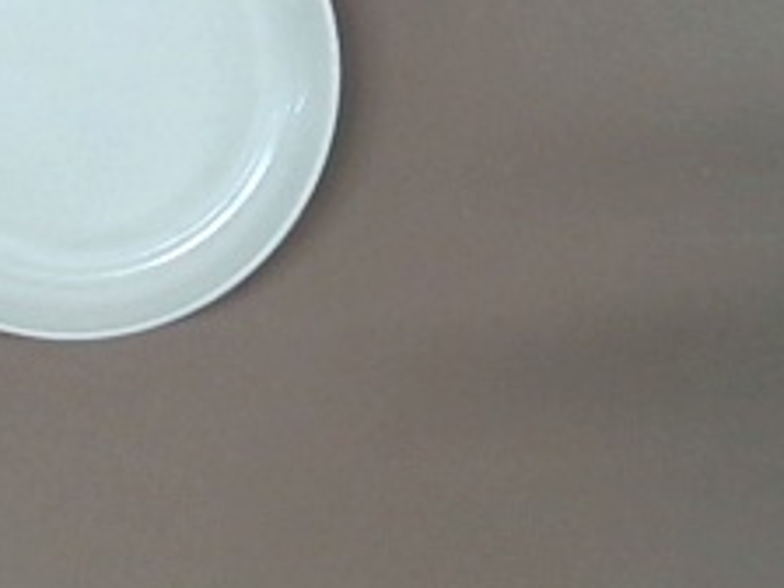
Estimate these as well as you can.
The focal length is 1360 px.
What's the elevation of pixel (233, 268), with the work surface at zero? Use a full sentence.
Relative to the work surface, the height of pixel (233, 268) is 2 cm.

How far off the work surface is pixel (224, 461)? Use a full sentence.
Measured up from the work surface, pixel (224, 461) is at 0 cm.

